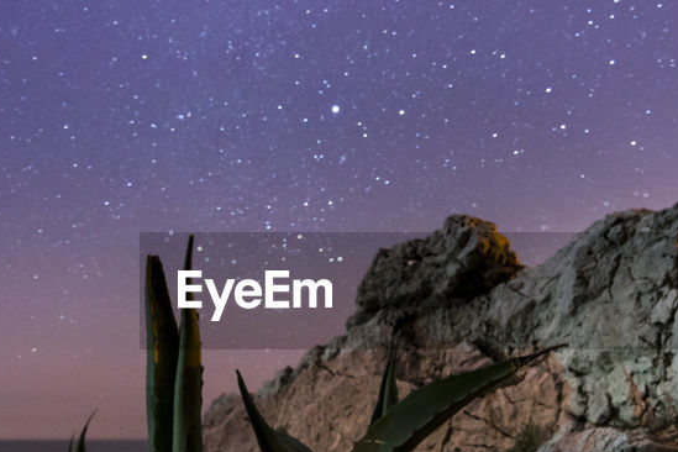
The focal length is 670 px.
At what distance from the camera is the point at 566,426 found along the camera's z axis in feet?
14.7

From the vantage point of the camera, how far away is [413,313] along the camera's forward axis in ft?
21.1

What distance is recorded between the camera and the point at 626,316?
486cm

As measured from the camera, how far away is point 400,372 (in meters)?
6.08

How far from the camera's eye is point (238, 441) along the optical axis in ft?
21.4

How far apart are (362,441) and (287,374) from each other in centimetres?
412

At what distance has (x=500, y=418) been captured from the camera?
16.3 feet

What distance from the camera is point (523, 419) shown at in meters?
4.89

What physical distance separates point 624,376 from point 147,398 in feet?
11.0

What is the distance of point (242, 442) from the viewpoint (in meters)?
6.50

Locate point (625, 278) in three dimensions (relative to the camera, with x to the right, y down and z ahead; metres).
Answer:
(2.27, 0.44, 5.16)

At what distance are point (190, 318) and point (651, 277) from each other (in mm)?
3855

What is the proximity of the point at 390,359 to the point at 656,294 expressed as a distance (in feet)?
7.97

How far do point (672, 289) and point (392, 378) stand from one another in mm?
2428

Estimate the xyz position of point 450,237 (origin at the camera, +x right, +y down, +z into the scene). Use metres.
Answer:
(1.12, 0.16, 6.60)

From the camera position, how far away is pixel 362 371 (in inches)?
246

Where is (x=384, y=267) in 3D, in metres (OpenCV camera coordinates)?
(0.49, 0.46, 6.82)
